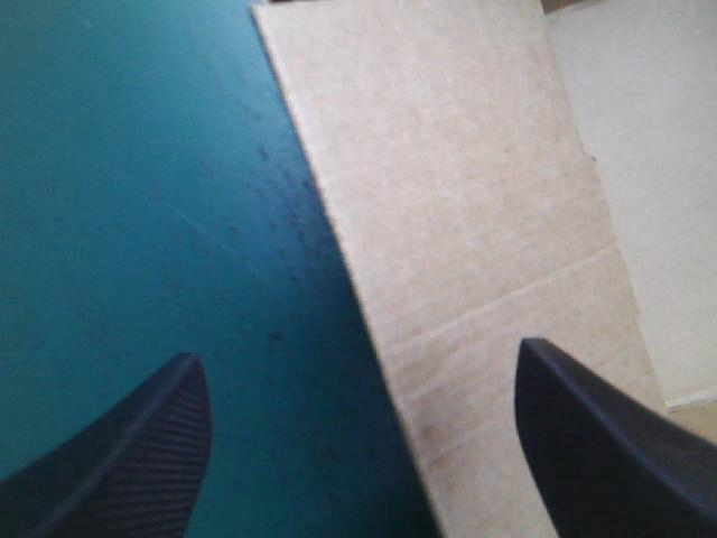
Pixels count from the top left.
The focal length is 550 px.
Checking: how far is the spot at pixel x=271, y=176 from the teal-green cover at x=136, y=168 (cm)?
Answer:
6.2 centimetres.
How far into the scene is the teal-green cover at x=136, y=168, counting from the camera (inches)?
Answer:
10.0 inches.
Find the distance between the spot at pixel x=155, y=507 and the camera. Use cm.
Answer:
9.2 centimetres.
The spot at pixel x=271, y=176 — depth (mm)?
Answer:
253 millimetres.
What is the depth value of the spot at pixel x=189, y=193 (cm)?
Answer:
25.4 centimetres.
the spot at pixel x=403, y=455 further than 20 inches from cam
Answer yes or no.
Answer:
No.
